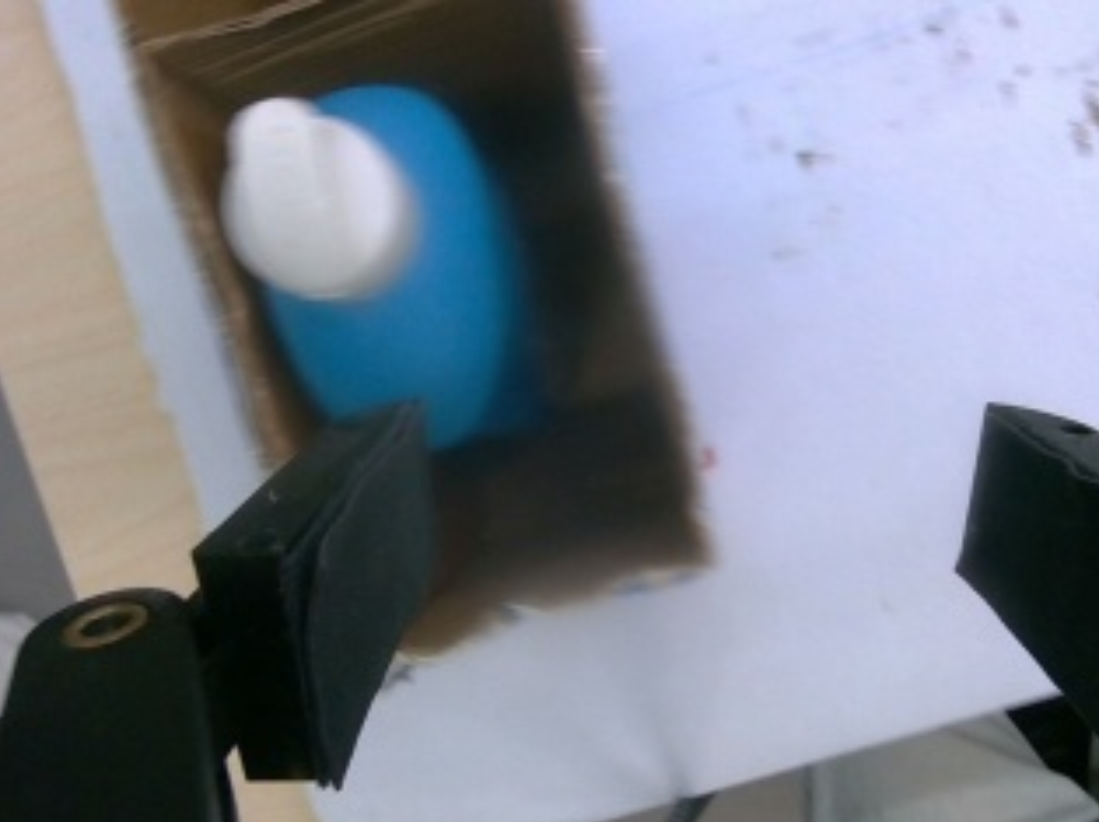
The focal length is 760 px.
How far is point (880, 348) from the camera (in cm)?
32.8
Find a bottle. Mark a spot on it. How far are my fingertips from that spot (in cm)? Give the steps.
Where the fingertips would meet: at (693, 470), depth ≈ 11.4 cm
Bottle: at (365, 215), depth ≈ 13.9 cm
Ahead = object depth - fingertip depth = 13.9 - 11.4 = 2.5 cm
Right of the fingertips ≈ -5.8 cm
Down from the fingertips ≈ -4.5 cm
Total distance = sqrt(ahead^2 + right^2 + down^2) = sqrt(2.5^2 + (-5.8)^2 + (-4.5)^2) = 7.8 cm
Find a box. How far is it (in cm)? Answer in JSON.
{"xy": [453, 50], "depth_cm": 19.4}
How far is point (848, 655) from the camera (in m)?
0.337
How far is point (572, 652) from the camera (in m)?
0.340
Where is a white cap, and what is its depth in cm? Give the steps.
Position in the image: (320, 201)
Edge pixels: (222, 199), (411, 199)
Apparent span = 411 - 222 = 189 px
Physical span ≈ 3.3 cm
Depth = focal length * physical span / apparent span = 760 * 3.3 / 189 = 13.3 cm
